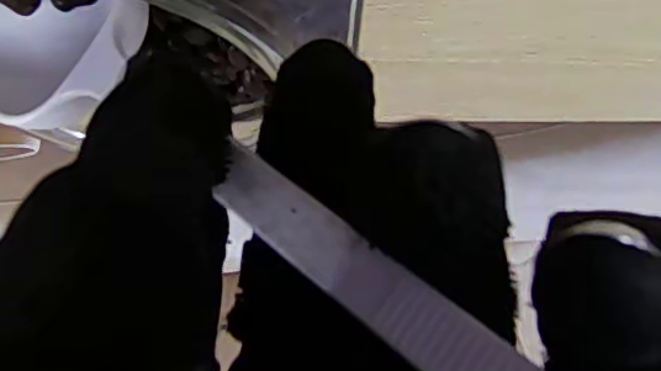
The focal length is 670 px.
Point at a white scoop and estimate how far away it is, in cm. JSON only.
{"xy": [43, 61], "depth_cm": 13.7}
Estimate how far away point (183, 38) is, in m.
0.135
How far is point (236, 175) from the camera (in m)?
0.100
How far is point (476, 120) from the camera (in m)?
0.436
